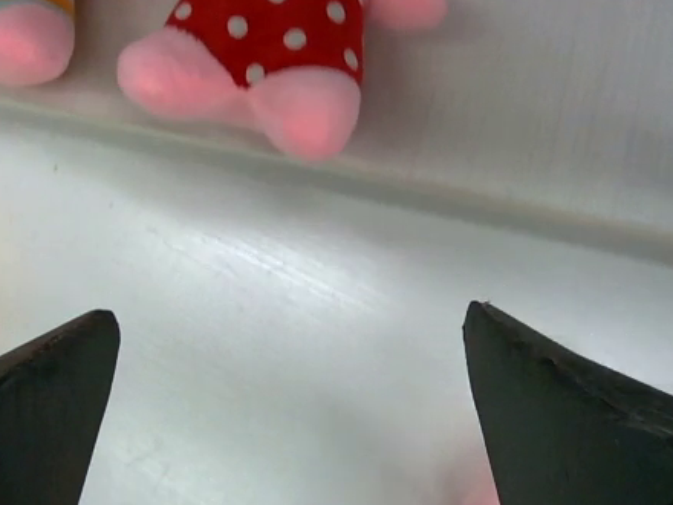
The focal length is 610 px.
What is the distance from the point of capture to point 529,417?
4.23 inches

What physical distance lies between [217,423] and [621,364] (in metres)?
0.21

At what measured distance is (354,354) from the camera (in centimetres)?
32.2

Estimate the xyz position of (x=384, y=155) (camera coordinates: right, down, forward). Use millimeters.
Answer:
(21, -43, 271)

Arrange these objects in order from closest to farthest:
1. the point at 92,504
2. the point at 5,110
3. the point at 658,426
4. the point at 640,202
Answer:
the point at 658,426
the point at 640,202
the point at 92,504
the point at 5,110

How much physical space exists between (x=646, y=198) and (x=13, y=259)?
34.8cm

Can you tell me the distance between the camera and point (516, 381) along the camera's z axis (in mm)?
114

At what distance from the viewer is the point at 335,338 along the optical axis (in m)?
0.33

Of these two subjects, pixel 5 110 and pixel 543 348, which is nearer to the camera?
pixel 543 348

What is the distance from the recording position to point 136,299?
348 millimetres

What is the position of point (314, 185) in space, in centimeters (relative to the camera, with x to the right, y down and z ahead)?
(-1.3, -3.8, 34.3)

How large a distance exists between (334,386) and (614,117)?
0.18 metres

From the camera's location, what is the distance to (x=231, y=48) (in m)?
0.23

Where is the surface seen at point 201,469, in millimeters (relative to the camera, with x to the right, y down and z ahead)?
(-73, 117, 324)

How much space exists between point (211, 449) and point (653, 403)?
0.28 metres

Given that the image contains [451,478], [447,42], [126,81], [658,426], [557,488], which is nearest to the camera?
[658,426]

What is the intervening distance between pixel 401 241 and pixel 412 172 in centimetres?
6.8

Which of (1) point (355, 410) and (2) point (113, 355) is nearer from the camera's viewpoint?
(2) point (113, 355)

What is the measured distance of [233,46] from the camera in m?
0.23

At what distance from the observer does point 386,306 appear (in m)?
0.32

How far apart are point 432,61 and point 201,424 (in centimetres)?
22.2

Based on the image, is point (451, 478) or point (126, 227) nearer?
point (451, 478)

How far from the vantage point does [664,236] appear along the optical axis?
0.25 meters
